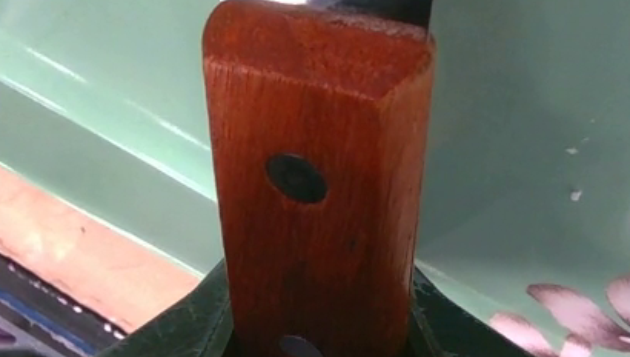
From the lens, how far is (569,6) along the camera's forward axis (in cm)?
8.1

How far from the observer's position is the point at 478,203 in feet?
0.397

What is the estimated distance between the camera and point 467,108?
0.340 feet

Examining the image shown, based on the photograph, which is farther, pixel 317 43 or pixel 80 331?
pixel 80 331

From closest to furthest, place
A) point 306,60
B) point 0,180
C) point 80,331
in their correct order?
point 306,60, point 0,180, point 80,331

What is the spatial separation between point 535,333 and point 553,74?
78 millimetres

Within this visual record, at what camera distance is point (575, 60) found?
87 millimetres

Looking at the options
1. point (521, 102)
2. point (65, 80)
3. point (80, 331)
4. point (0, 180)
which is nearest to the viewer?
point (521, 102)

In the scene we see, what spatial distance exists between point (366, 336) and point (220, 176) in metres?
0.027

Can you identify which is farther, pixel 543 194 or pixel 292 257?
pixel 543 194

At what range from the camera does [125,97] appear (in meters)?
0.150

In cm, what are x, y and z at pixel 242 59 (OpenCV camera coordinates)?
(-0.7, -1.2, 6.8)

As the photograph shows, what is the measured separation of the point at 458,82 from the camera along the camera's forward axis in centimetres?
10.0

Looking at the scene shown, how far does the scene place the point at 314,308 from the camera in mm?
85

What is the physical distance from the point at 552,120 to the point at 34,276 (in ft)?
0.995

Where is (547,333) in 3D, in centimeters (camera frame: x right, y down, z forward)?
(5.1, 3.4, 14.7)

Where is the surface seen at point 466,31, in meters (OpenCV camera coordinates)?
(0.021, -0.021, 0.092)

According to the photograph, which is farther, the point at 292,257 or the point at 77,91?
the point at 77,91

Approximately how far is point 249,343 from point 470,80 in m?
0.050

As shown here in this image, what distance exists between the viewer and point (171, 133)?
0.501 feet

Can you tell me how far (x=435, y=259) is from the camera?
0.143 m

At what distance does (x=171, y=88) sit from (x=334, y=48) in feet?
0.253
